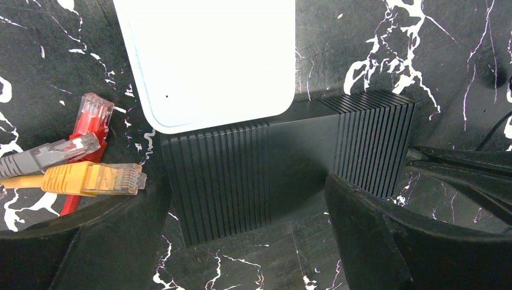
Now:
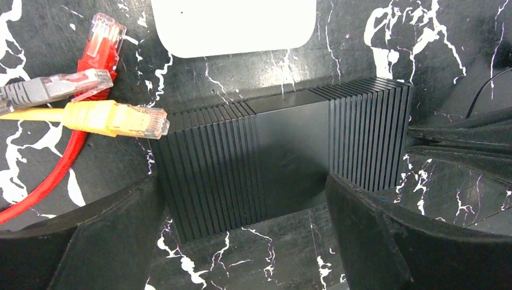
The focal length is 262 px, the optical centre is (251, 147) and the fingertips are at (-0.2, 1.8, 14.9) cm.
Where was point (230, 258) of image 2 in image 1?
[222, 284]
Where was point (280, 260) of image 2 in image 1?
[269, 282]
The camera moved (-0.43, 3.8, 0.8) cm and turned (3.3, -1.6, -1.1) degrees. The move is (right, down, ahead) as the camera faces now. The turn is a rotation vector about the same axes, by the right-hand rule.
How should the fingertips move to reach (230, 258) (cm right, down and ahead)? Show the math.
Same point in image 1: (222, 284)
Lens distortion: small
With the camera's turn undone = (222, 284) rotated by (-3.3, 1.6, 1.1) degrees = (226, 303)
Disparity in y = 303 - 258 = 45 px
Pixels from centre = 303 - 147 = 156 px
Depth = (focal length * move down - pixels from centre * move ahead) / disparity = (262 * 3.8 - 156 * 0.8) / 45 = (995.6 - 124.8) / 45 = 870.8 / 45 = 19.4 cm
Right of the camera = (x - centre x) * depth / focal length = (230 - 251) * 19.4 / 262 = -1.6 cm
Down from the camera = (y - centre y) * depth / focal length = (258 - 147) * 19.4 / 262 = 8.2 cm
Offset = (right, down, depth) - fingertips = (-1.6, 8.2, 19.4) - (-0.2, 1.8, 14.9) = (-1.4, 6.4, 4.5) cm
Between the fingers? no
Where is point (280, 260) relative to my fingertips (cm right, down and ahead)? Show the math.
Same point in image 1: (269, 282)
Lens distortion: small
With the camera's turn undone = (269, 282) rotated by (-3.3, 1.6, 1.1) degrees = (274, 302)
Disparity in y = 302 - 260 = 42 px
Pixels from centre = 302 - 147 = 155 px
Depth = (focal length * move down - pixels from centre * move ahead) / disparity = (262 * 3.8 - 155 * 0.8) / 42 = (995.6 - 124) / 42 = 871.6 / 42 = 20.8 cm
Right of the camera = (x - centre x) * depth / focal length = (280 - 251) * 20.8 / 262 = 2.3 cm
Down from the camera = (y - centre y) * depth / focal length = (260 - 147) * 20.8 / 262 = 9.0 cm
Offset = (right, down, depth) - fingertips = (2.3, 9.0, 20.8) - (-0.2, 1.8, 14.9) = (2.5, 7.2, 5.9) cm
Between the fingers? no
